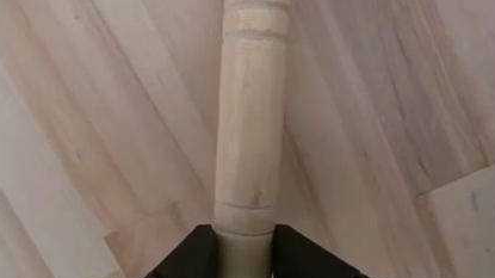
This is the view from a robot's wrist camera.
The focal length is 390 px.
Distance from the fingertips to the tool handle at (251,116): 3.8 centimetres.
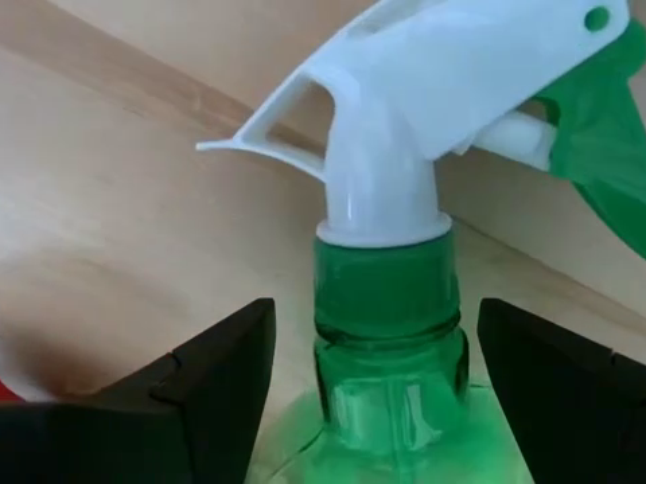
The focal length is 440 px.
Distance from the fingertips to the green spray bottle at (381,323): 2.5 centimetres.
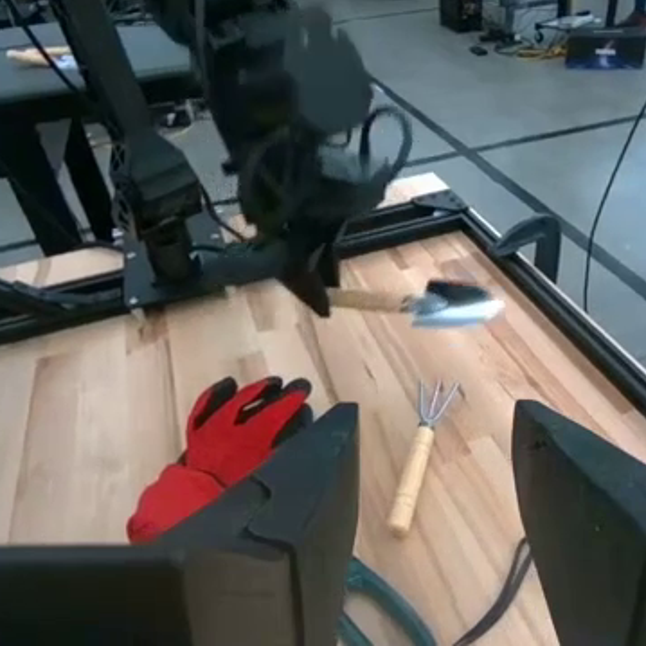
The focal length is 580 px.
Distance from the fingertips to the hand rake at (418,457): 37.0 centimetres.
